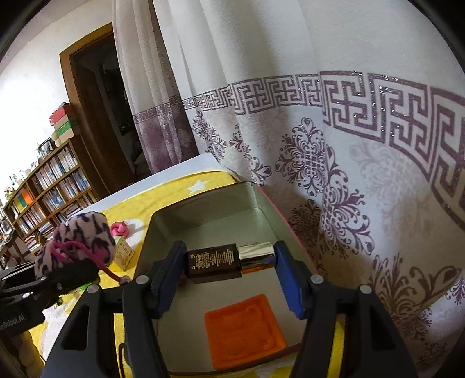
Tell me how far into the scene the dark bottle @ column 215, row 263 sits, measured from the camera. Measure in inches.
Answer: 4.1 inches
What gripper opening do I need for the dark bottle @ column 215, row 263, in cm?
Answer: 2.2 centimeters
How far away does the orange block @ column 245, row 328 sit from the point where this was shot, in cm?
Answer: 10.5 centimeters
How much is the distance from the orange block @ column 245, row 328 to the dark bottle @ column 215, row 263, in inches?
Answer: 2.3 inches
